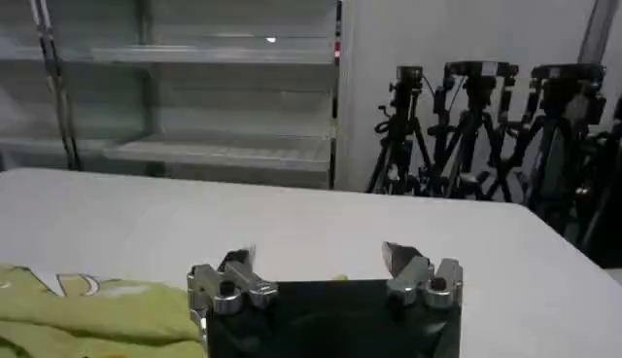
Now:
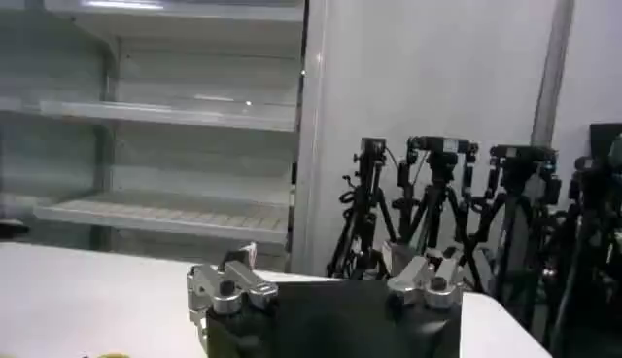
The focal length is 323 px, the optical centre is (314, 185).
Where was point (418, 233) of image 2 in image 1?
[452, 159]
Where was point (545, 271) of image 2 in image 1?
[580, 190]
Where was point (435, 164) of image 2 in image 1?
[472, 90]
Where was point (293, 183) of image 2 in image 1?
[335, 116]
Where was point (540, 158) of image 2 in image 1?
[586, 76]
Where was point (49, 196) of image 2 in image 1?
[111, 138]
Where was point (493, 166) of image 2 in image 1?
[533, 89]
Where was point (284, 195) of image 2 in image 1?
[325, 128]
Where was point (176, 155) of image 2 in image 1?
[216, 94]
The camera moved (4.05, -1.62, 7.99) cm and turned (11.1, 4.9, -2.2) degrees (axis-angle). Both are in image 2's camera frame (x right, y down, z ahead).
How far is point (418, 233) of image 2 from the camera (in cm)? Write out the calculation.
Same point in image 1: (452, 159)
Lens distortion: small
Without the rotation = (452, 159) rotated by (-11.1, -4.9, 2.2) degrees = (421, 226)
Shift in y = 226 − 233 = -7 px, too small to triangulate
Depth ≈ 119.9 cm
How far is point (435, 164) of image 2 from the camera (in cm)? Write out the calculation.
Same point in image 1: (472, 90)
Lens distortion: small
Without the rotation = (472, 90) rotated by (-11.1, -4.9, 2.2) degrees = (436, 162)
Shift in y = 162 − 164 = -2 px, too small to triangulate
Depth ≈ 115.9 cm
